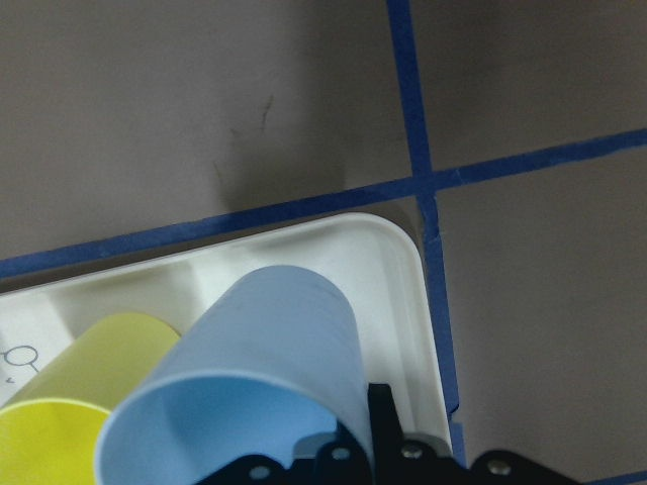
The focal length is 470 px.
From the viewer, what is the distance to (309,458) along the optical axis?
11.9 cm

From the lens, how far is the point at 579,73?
22.3 centimetres

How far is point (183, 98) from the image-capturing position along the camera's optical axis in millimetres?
217

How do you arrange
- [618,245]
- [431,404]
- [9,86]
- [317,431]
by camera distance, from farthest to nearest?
[431,404] → [618,245] → [9,86] → [317,431]

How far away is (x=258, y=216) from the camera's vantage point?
24.1cm

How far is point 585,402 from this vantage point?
297mm

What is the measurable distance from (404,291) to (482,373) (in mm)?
79

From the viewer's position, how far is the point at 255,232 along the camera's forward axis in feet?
0.801

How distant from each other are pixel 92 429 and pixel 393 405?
173 mm

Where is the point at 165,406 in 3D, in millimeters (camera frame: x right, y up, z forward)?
(-58, -58, 168)

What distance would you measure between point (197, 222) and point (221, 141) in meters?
0.044

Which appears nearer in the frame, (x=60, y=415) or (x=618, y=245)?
(x=60, y=415)

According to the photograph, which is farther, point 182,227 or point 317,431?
point 182,227

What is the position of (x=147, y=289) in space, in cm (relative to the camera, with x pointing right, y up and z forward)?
(-9.5, -2.4, 24.9)

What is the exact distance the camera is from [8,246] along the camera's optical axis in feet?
0.782

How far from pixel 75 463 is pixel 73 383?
2.49 inches

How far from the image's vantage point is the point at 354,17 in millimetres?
209

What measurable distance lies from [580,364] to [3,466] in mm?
302

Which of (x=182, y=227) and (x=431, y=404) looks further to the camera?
(x=431, y=404)

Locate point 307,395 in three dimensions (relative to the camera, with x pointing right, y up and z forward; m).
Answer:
(-0.005, -0.040, 0.124)

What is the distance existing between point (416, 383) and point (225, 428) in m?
0.134

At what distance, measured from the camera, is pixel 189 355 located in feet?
0.447

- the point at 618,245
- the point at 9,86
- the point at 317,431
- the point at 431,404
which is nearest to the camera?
the point at 317,431
